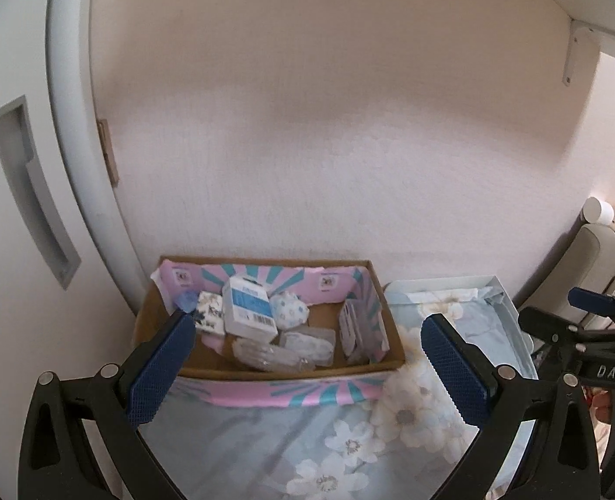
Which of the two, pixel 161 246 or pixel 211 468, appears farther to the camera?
pixel 161 246

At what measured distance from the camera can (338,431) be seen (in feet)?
1.022

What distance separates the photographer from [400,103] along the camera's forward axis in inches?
10.64

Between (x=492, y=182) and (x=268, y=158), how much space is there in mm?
353

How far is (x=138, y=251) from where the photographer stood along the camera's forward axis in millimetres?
364

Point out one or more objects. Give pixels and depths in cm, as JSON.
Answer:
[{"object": "cardboard box", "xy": [292, 364], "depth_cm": 34.6}, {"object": "spotted pouch", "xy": [289, 309], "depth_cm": 38.5}, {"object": "flat pack", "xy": [350, 329], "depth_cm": 38.9}, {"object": "white-and-blue carton", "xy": [248, 309], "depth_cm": 35.4}]

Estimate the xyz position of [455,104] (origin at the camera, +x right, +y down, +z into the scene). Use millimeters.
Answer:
(190, -188, 270)

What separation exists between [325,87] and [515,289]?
0.720 metres

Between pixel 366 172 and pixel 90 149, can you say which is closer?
pixel 90 149

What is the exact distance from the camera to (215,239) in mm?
369

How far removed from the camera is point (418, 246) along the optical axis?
1.389 feet

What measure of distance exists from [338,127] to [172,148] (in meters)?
0.198

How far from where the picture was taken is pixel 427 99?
0.872ft

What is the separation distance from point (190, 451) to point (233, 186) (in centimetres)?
35.5

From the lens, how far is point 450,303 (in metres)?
0.491

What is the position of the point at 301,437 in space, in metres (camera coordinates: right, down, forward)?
(-0.008, 0.255, 0.300)

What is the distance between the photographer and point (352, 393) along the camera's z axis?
1.074 ft
